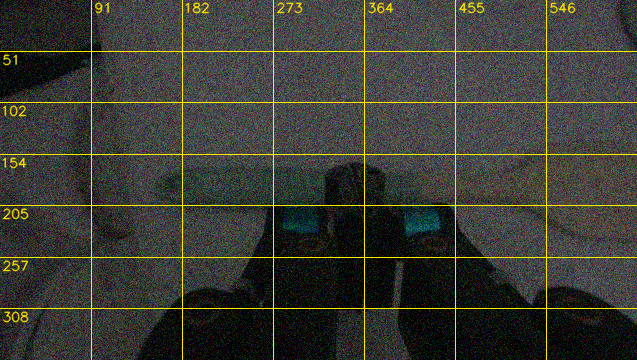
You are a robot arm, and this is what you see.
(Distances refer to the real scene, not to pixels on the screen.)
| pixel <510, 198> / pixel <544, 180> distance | 15 mm |
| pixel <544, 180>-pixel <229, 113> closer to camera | pixel <544, 180> |
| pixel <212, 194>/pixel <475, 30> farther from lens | pixel <475, 30> |
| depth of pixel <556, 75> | 146 mm |
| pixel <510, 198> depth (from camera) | 120 mm |
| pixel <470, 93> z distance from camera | 147 mm |
